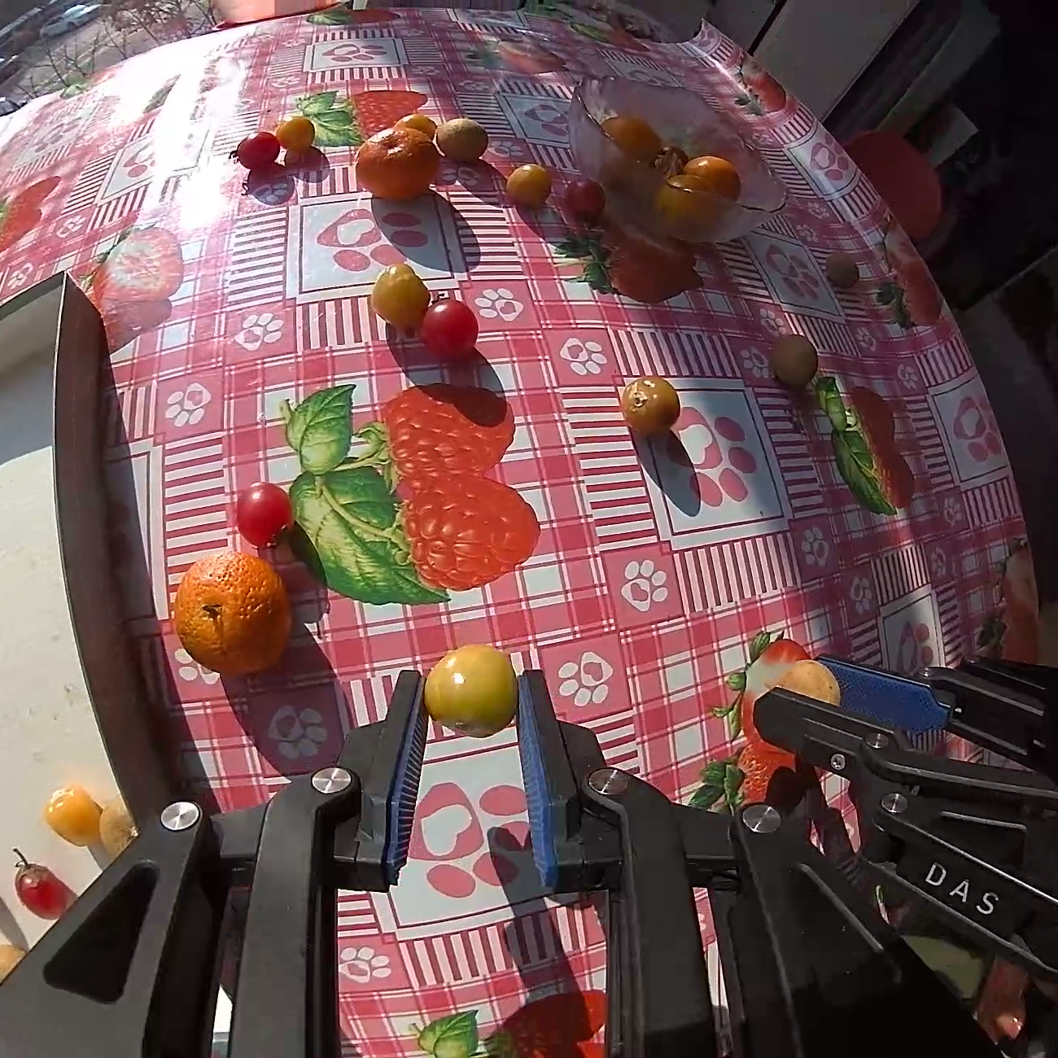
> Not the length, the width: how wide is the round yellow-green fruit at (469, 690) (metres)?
My estimate is 0.021 m.
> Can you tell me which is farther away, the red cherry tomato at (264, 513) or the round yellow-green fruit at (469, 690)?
The more distant is the red cherry tomato.
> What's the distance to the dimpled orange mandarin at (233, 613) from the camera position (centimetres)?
Approximately 12.4 cm.
